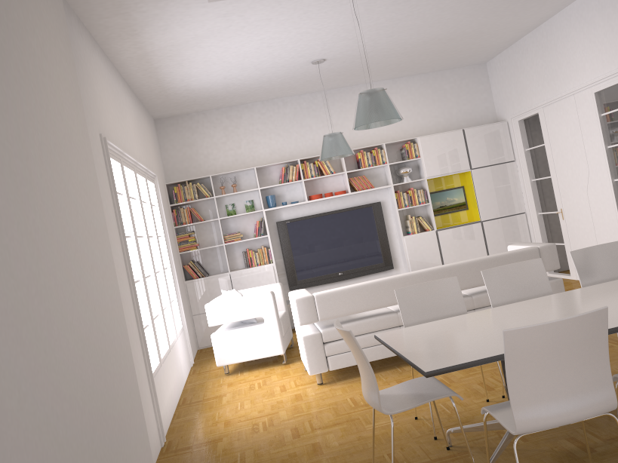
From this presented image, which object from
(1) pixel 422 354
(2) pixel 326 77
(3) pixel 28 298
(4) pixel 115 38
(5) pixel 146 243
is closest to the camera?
(3) pixel 28 298

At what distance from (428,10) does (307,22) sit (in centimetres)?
136

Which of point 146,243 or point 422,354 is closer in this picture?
point 422,354

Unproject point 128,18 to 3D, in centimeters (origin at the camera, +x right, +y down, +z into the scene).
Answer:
(-152, -180, 566)

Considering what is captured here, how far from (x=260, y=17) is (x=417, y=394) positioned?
4036mm

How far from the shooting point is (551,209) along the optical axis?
10.3 m

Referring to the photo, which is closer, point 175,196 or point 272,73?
point 272,73

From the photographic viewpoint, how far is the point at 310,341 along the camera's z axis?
6.22 metres

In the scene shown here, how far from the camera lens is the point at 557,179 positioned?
9173 mm

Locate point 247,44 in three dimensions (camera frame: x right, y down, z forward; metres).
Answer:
(-0.66, -1.99, 7.08)

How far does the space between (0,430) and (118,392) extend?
1560mm

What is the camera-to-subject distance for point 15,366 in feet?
6.86

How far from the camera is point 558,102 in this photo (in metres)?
8.71

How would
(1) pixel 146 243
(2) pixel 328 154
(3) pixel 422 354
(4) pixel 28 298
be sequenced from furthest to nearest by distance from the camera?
1. (2) pixel 328 154
2. (1) pixel 146 243
3. (3) pixel 422 354
4. (4) pixel 28 298

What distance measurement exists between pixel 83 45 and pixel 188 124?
4.88m

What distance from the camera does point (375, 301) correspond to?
20.6 feet

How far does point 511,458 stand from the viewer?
12.3 ft

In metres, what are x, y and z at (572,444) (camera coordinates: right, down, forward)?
(1.49, 1.20, 3.75)

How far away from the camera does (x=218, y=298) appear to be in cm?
790

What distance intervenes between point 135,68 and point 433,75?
5.24m

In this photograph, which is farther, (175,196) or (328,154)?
(175,196)

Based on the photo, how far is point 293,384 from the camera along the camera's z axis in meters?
6.56

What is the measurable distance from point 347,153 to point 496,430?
469 cm
